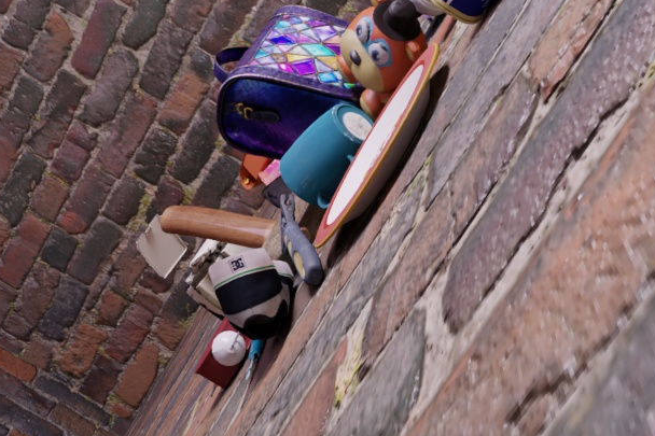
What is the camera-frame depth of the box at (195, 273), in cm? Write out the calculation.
Edges: (156, 216), (222, 317)
Actual span across the view ≈ 17.9 cm
Apparent span = √((222 - 156)² + (317 - 216)²) = 121 px
Focal length ≈ 990 px
Distance from the camera = focal length · actual span / apparent span = 990 · 17.9 / 121 = 146.5 cm
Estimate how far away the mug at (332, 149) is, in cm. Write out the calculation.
Edges: (350, 103), (297, 196)
Actual span across the view ≈ 12.2 cm
Apparent span = √((350 - 297)² + (196 - 103)²) = 107 px
Distance from the camera = focal length · actual span / apparent span = 990 · 12.2 / 107 = 112.9 cm
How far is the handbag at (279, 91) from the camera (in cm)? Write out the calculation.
Edges: (280, 7), (280, 158)
Actual span across the view ≈ 20.0 cm
Apparent span = 158 - 7 = 151 px
Distance from the camera = focal length · actual span / apparent span = 990 · 20.0 / 151 = 131.1 cm
